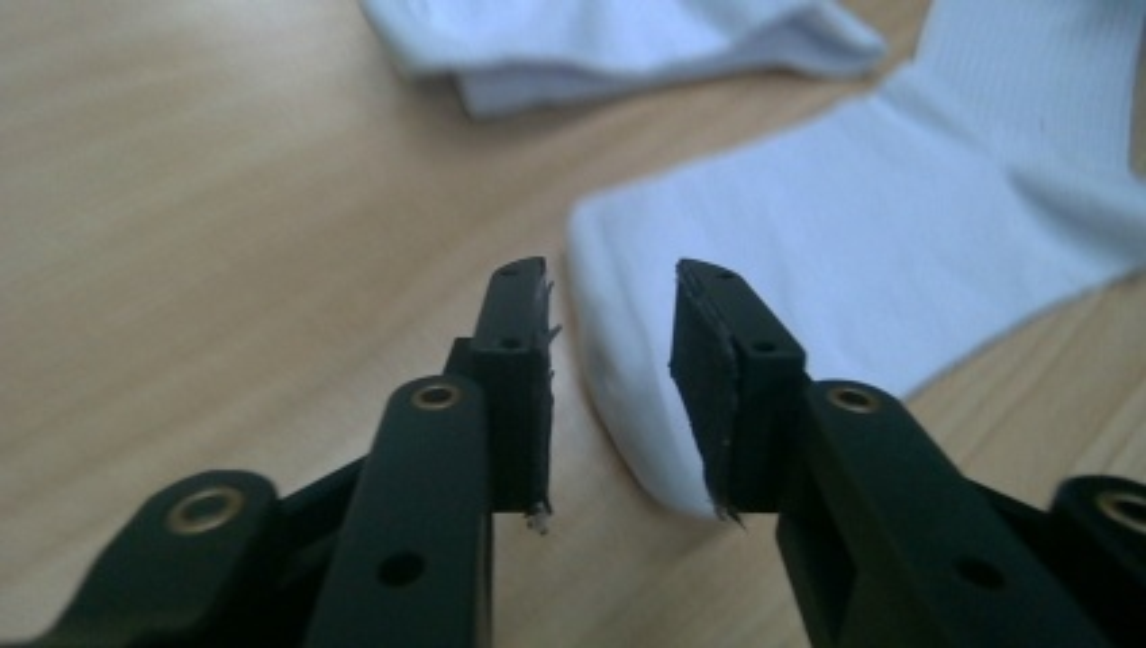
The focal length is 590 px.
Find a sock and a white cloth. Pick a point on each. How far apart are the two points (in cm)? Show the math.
Sock: at (928, 214), depth ≈ 16.9 cm
White cloth: at (536, 52), depth ≈ 17.4 cm
Difference in the image plane ≈ 12.4 cm
Depth difference = 17.4 - 16.9 = 0.5 cm
Straight-line distance = √(difference in the image plane² + depth difference²) = √(12.4² + 0.5²) = 12.4 cm
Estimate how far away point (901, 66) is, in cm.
19.5
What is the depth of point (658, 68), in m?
0.18
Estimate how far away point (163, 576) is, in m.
0.05
